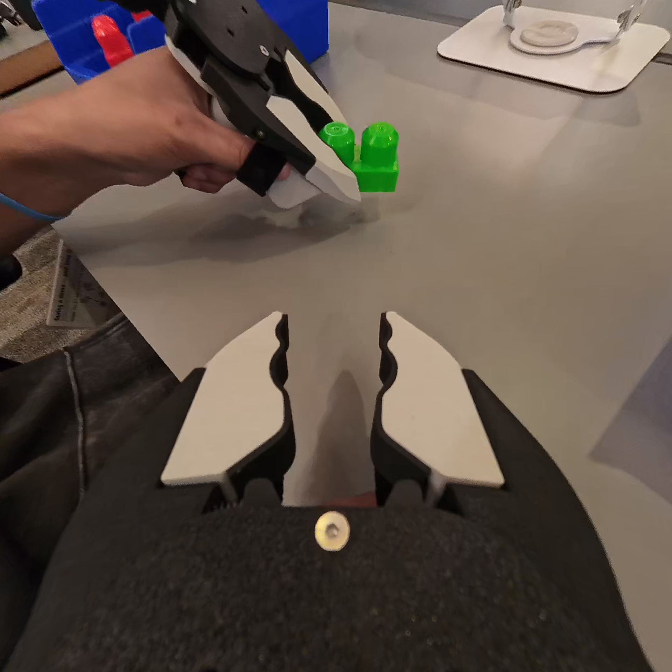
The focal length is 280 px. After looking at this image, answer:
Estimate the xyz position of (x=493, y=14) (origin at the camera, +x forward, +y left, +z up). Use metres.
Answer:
(0.398, -0.222, 0.454)

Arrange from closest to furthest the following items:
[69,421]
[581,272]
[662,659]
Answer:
[662,659], [581,272], [69,421]

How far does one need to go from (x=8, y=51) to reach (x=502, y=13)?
784 millimetres

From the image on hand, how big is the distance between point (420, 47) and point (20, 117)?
46.0 centimetres

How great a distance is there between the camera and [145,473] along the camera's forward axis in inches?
2.42

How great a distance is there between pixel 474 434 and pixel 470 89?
424 mm

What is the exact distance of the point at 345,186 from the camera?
8.23 inches

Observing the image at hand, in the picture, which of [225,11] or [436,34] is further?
[436,34]

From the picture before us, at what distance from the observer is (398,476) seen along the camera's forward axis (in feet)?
0.23

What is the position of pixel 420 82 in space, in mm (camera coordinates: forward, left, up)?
(349, -105, 313)

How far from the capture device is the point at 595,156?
0.847 ft

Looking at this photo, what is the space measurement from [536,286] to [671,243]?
108 mm

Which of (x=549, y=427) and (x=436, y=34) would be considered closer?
(x=549, y=427)

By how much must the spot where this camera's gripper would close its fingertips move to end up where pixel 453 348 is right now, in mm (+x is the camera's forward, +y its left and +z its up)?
(48, -80, -18)

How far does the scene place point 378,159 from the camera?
21.0cm

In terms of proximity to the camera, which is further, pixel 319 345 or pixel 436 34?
pixel 436 34

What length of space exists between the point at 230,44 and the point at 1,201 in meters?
0.19

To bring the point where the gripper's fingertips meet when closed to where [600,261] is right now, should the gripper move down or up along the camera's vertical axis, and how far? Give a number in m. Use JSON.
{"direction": "up", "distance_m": 0.045}

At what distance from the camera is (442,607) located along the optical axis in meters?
0.04

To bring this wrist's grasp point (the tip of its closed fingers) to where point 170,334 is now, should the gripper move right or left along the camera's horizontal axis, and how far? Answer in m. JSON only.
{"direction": "left", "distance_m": 0.128}

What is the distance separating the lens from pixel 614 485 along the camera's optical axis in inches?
5.82

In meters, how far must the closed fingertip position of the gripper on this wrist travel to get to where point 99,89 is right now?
0.20

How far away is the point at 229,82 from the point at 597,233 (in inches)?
10.86

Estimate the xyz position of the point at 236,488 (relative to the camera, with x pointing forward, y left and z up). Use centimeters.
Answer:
(6.4, 2.3, -3.5)

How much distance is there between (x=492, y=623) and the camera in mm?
40

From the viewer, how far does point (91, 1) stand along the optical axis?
34.3 cm

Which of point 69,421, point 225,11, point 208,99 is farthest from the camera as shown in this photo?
point 69,421
